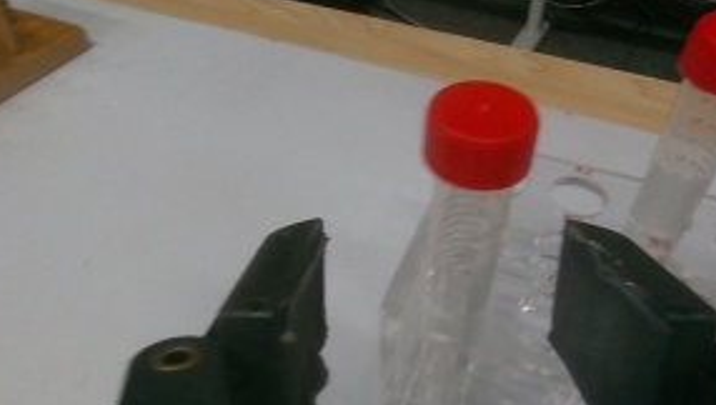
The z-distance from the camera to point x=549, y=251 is 15 centimetres.
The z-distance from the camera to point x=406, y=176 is 28 centimetres.
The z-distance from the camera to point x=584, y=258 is 9 centimetres.
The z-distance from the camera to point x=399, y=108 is 32 centimetres.
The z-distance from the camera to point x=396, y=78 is 34 centimetres.
